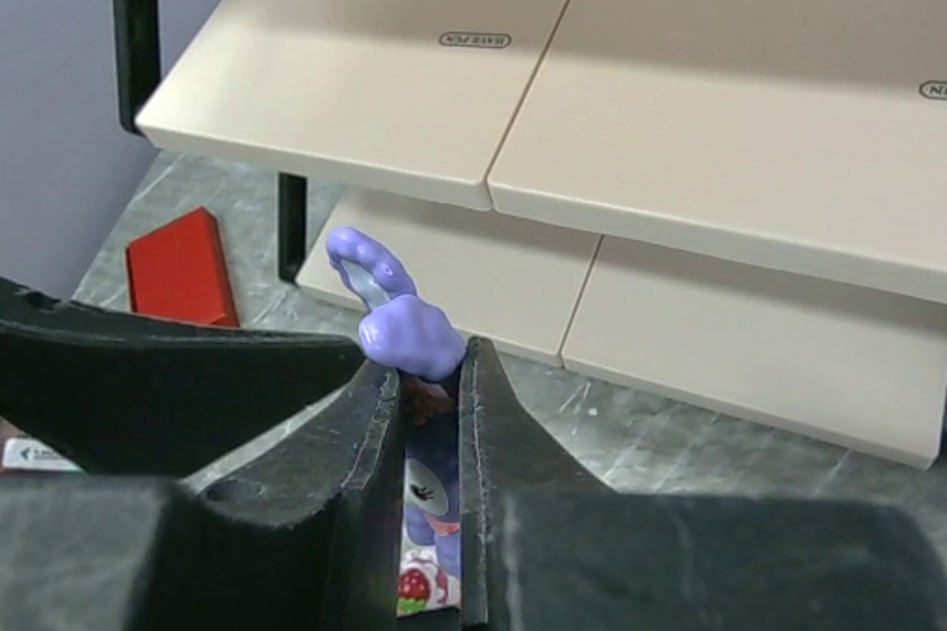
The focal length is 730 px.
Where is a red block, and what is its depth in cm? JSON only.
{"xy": [177, 274], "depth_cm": 64.4}
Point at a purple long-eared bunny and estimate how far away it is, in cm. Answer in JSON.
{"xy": [408, 335], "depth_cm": 12.5}
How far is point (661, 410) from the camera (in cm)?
49.5
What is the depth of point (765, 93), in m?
0.321
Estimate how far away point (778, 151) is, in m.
0.304
